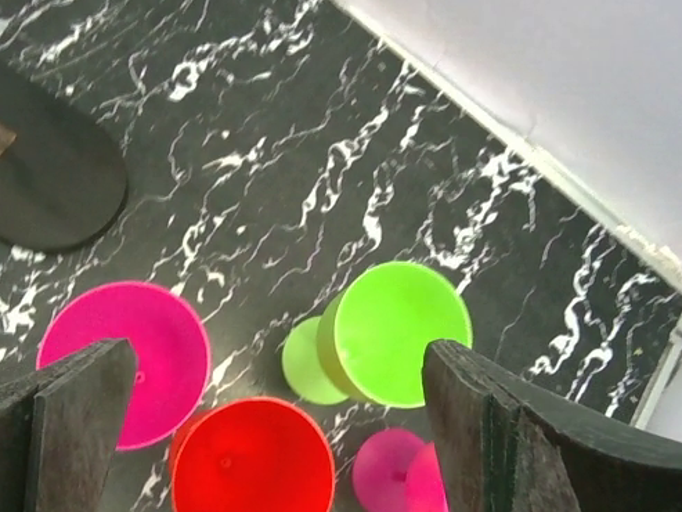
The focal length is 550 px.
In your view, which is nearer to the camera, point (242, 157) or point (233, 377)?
point (233, 377)

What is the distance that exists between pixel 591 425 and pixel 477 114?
1.767 ft

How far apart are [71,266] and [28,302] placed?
1.65 inches

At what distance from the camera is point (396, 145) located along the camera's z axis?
21.38 inches

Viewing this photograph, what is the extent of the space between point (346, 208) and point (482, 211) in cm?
14.2

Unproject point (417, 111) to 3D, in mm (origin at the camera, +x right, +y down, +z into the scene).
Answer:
(76, -145, 562)

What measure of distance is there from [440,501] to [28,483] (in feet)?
0.827

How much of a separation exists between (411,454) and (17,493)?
0.409 meters

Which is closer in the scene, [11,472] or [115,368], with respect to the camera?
[11,472]

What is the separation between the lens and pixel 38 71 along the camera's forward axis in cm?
45.3

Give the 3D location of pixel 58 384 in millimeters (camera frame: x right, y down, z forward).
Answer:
(-54, 24, 99)

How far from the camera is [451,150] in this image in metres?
0.562

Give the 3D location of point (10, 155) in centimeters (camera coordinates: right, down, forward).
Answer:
(-25.8, -7.9, 40.9)

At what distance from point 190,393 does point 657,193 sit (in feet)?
1.709

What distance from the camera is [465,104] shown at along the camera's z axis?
23.00 inches

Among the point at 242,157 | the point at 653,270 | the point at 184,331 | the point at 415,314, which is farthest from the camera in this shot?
the point at 653,270

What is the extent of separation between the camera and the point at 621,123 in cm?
54.4

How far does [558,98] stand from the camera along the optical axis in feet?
1.839

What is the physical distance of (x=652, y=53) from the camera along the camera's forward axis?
483 millimetres

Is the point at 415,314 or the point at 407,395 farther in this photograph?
the point at 415,314

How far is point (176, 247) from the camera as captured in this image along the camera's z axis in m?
0.449

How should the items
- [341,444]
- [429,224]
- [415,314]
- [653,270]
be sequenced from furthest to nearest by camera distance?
[653,270] → [429,224] → [341,444] → [415,314]

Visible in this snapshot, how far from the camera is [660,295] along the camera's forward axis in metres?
0.592
